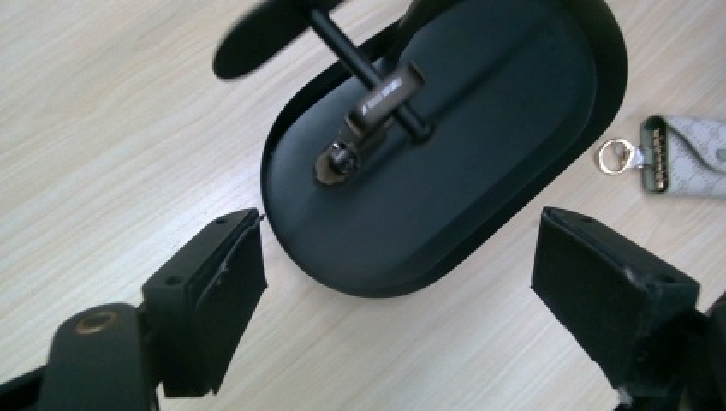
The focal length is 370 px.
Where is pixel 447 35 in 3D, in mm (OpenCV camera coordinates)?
(64, -130, 281)

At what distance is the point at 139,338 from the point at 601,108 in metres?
0.335

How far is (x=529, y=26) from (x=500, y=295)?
21.2 centimetres

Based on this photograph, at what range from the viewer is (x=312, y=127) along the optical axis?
26.1cm

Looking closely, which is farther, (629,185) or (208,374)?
(629,185)

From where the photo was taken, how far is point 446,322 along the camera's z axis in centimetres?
26.9

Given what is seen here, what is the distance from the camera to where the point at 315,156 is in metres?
0.260

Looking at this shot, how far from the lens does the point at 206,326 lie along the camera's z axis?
69mm

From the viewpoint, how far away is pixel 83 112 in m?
0.240

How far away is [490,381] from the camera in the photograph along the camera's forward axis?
0.891 feet

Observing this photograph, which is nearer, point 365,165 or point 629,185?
point 365,165

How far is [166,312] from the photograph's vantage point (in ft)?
0.211

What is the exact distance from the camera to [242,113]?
256mm

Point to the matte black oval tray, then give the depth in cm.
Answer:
(514, 129), 28.6 cm

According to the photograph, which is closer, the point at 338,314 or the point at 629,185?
the point at 338,314

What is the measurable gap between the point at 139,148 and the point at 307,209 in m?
0.117

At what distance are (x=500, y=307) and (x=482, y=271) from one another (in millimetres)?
31

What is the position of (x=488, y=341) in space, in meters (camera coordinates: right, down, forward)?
(0.093, 0.100, 0.273)
